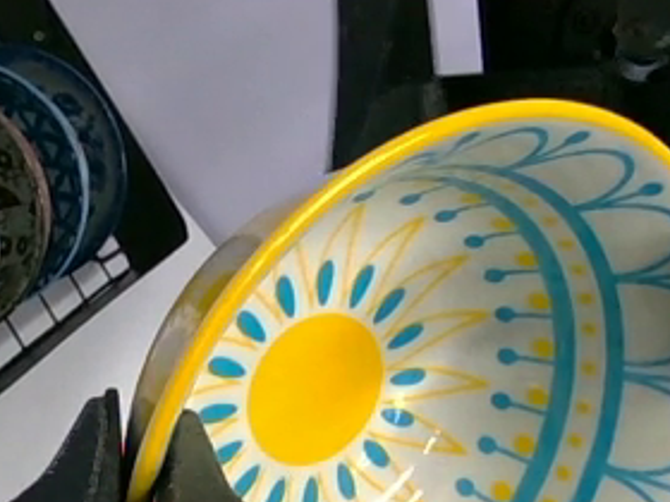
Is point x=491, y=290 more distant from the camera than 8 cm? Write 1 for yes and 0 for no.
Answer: 1
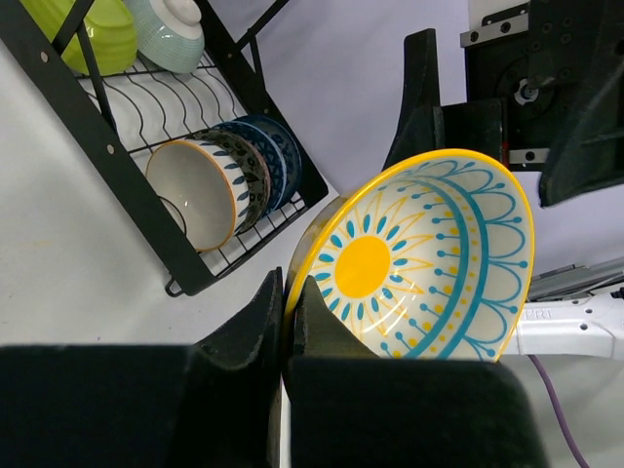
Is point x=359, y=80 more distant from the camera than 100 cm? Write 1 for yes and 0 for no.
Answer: 0
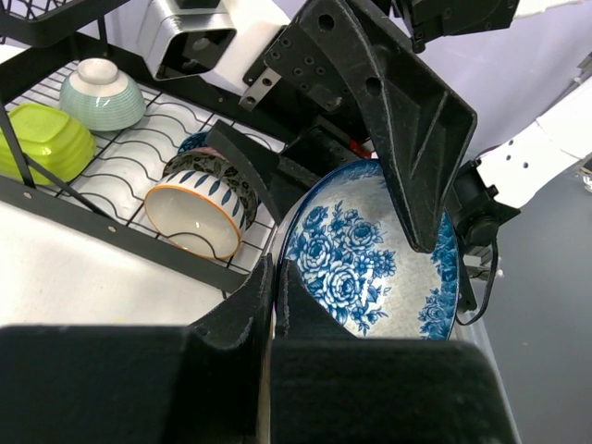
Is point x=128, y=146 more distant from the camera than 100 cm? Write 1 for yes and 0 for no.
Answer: 0
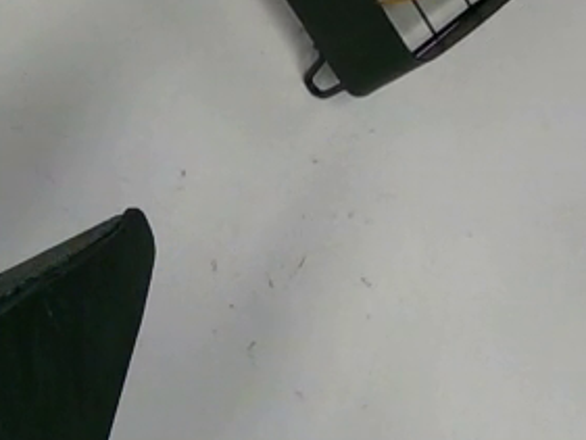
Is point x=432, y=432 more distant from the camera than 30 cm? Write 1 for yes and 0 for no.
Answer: 1
